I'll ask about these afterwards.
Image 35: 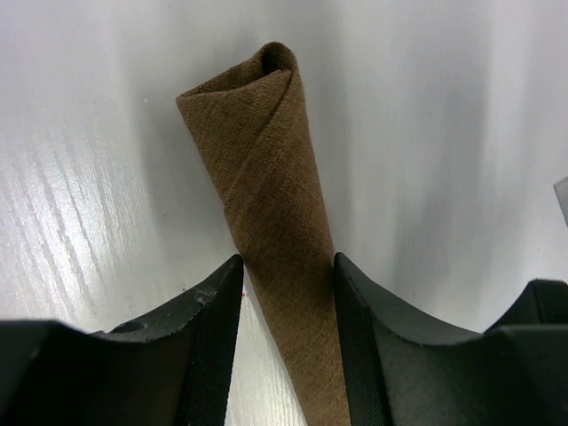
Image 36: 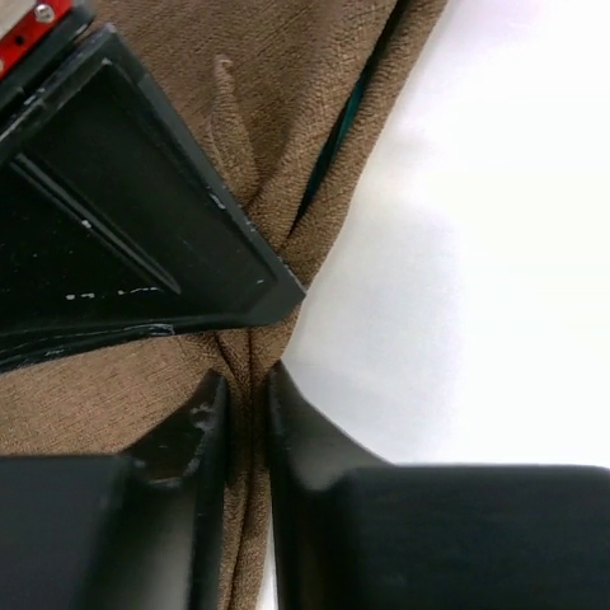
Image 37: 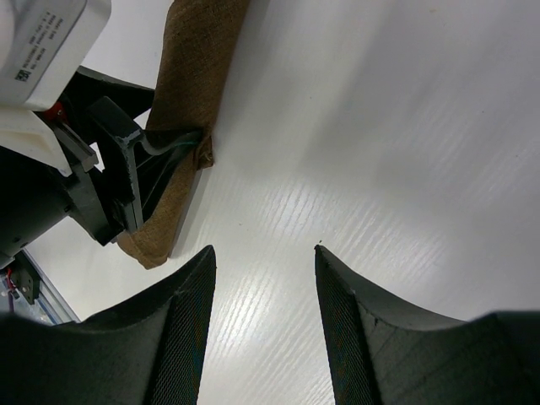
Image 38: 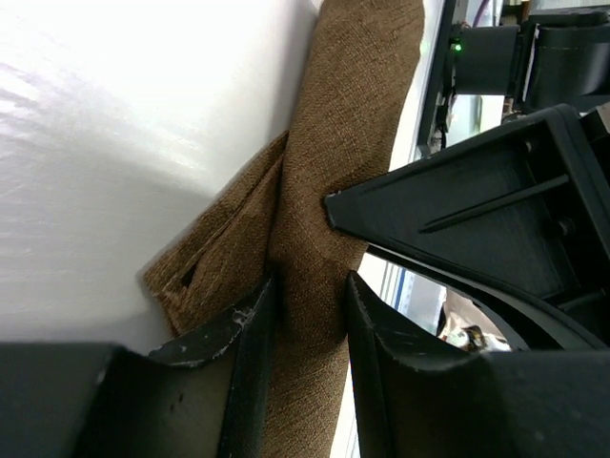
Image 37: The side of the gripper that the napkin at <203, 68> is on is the left.
